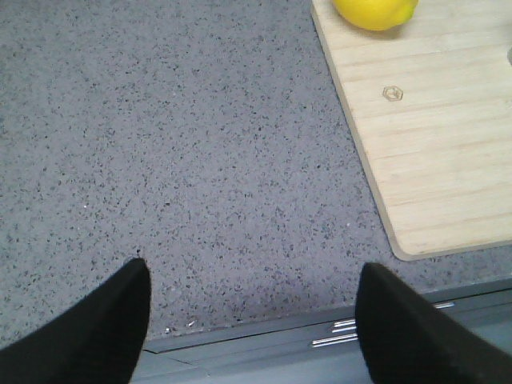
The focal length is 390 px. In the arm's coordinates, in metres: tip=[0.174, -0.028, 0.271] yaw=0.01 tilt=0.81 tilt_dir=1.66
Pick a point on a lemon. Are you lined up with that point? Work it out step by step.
Lemon: at (374, 15)
Going straight down, the gripper lands at: (264, 334)
Gap right in the image ≈ 0.092 m
Gap up in the image ≈ 0.256 m
Image right, in the arm's axes = (cos(yaw), sin(yaw)) = (cos(0.01), sin(0.01)) = (1.000, 0.010)
Image up, in the arm's axes = (-sin(yaw), cos(yaw)) = (-0.010, 1.000)
Move = gap right · image right + gap up · image up = 0.092 · (1.000, 0.010) + 0.256 · (-0.010, 1.000) = (0.089, 0.257) m
Goal = tip + move = (0.174, -0.028) + (0.089, 0.257) = (0.263, 0.229) m
Length of the move = √(0.089² + 0.257²) = 0.272 m
Lined up (within 0.02 m)? 0.272 ≥ 0.02, so no
